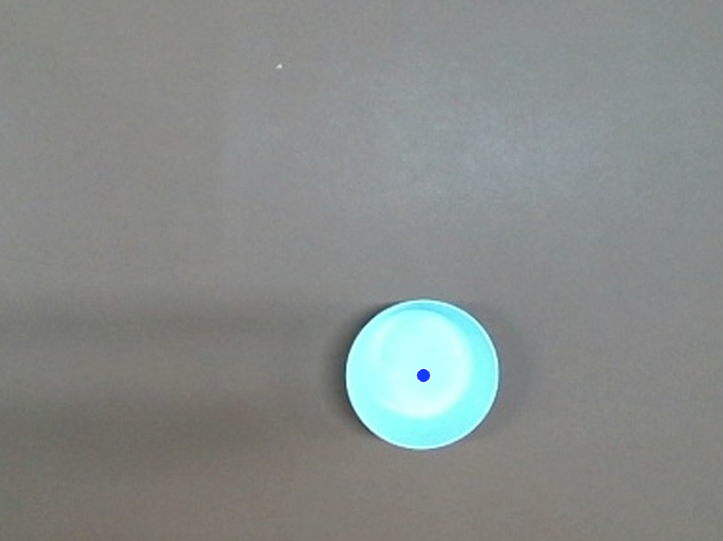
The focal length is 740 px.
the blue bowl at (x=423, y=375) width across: 12 centimeters
